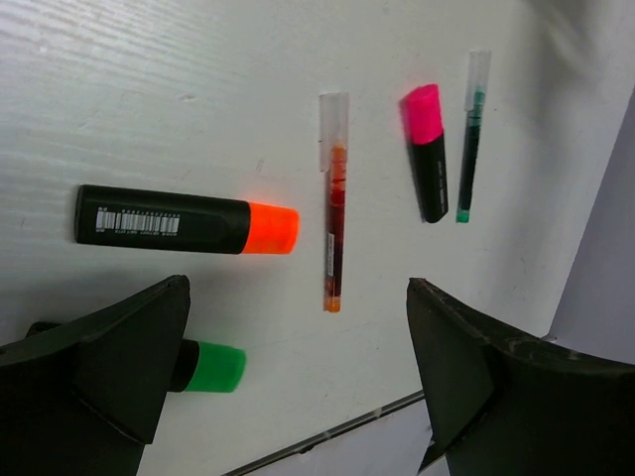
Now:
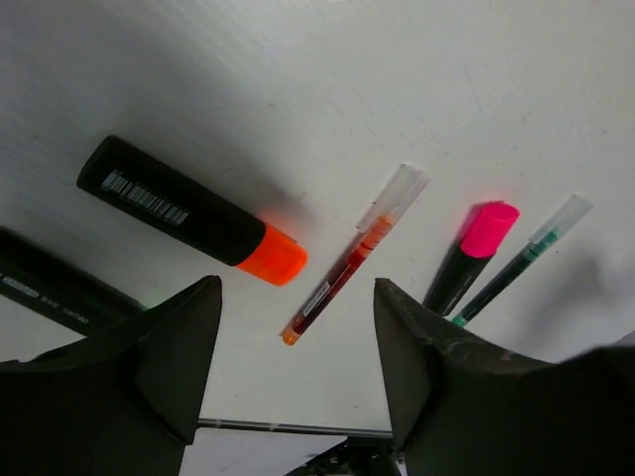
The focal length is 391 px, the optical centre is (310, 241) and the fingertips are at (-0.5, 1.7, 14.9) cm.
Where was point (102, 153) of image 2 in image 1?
[82, 200]
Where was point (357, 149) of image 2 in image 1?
[276, 101]
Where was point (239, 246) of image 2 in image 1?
[235, 232]
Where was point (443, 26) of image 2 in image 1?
out of view
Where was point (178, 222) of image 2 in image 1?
[174, 231]
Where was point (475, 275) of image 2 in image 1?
[442, 158]
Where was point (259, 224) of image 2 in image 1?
[241, 204]
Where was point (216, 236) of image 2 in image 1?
[211, 229]
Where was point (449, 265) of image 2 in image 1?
[417, 163]
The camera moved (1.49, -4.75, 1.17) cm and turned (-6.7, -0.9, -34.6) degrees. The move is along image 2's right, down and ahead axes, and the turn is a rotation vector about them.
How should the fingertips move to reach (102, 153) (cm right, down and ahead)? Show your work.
Match in image 1: (82, 200)
Lens distortion: small
With the camera's turn undone = (82, 200) rotated by (6.7, 0.9, 34.6) degrees = (160, 31)
Shift in y = 31 - 153 = -122 px
Pixels from centre = 31 - 241 = -210 px
Depth = (focal length * move down - pixels from centre * move ahead) / shift = (391 * (-4.75) - (-210) * 1.17) / (-122) = (-1857.25 - (-245.7)) / (-122) = -1611.55 / (-122) = 13.2 cm
Right of the camera = (x - centre x) * depth / focal length = (102 - 310) * 13.2 / 391 = -7.0 cm
Down from the camera = (y - centre y) * depth / focal length = (153 - 241) * 13.2 / 391 = -3.0 cm
From the fingertips = (right, down, depth) - fingertips = (-7.0, -3.0, 13.2) - (-0.5, 1.7, 14.9) = (-6.5, -4.7, -1.7) cm
If I closed now, would that point be between the fingertips? no
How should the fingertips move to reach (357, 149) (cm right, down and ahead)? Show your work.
Match in image 1: (276, 101)
Lens distortion: small
With the camera's turn undone = (276, 101) rotated by (6.7, 0.9, 34.6) degrees = (384, 57)
Shift in y = 57 - 149 = -92 px
Pixels from centre = 57 - 241 = -184 px
Depth = (focal length * move down - pixels from centre * move ahead) / shift = (391 * (-4.75) - (-184) * 1.17) / (-92) = (-1857.25 - (-215.28)) / (-92) = -1641.97 / (-92) = 17.8 cm
Right of the camera = (x - centre x) * depth / focal length = (357 - 310) * 17.8 / 391 = 2.1 cm
Down from the camera = (y - centre y) * depth / focal length = (149 - 241) * 17.8 / 391 = -4.2 cm
From the fingertips = (right, down, depth) - fingertips = (2.1, -4.2, 17.8) - (-0.5, 1.7, 14.9) = (2.6, -5.9, 2.9) cm
If I closed now, would that point be between the fingertips? no
